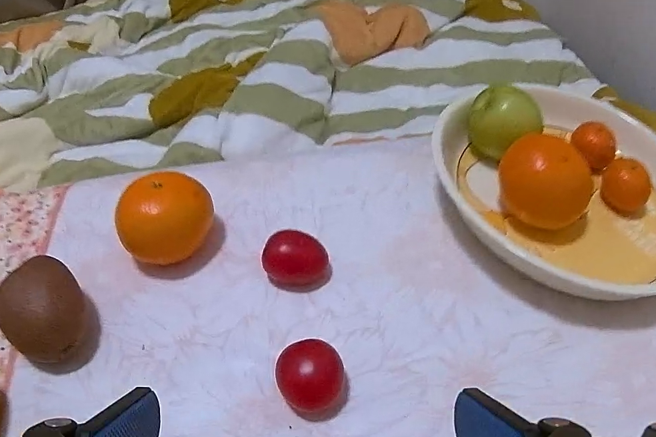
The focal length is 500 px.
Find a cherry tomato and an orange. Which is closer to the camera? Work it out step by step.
Cherry tomato: pixel (309, 372), depth ≈ 21.5 cm
Orange: pixel (165, 213), depth ≈ 26.3 cm
Comparison: 21.5 < 26.3
Answer: cherry tomato
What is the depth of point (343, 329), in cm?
25.4
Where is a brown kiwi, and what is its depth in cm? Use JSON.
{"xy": [39, 306], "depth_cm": 23.2}
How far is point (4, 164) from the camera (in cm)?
65.8
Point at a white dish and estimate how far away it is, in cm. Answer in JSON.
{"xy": [565, 110], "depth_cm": 33.7}
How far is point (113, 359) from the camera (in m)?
0.25
